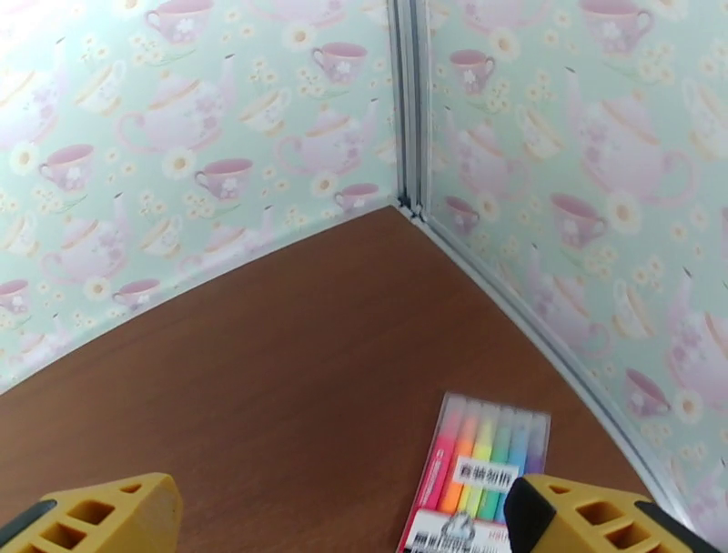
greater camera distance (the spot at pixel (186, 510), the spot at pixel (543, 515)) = spot at pixel (186, 510)
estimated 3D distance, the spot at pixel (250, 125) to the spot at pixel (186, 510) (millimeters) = 394
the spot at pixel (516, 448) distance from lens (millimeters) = 271
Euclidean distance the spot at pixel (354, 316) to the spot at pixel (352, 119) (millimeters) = 249
